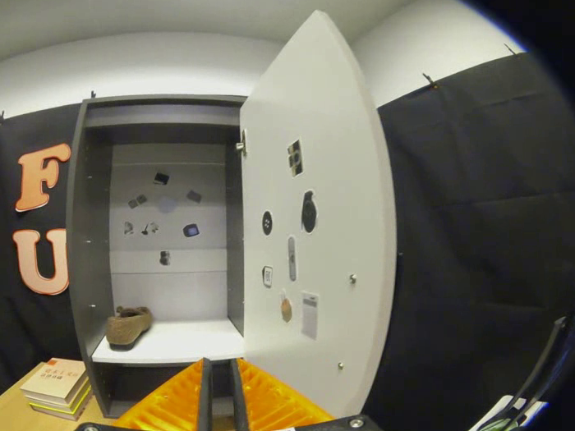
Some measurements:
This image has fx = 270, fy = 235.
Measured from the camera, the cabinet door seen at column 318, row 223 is 26.9 cm away.
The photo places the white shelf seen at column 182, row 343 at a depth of 48.8 cm.
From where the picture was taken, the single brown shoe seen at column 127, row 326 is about 42.4 cm away.
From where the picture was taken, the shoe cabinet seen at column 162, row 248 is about 65.9 cm away.
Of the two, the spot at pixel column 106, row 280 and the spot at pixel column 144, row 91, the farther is the spot at pixel column 144, row 91.
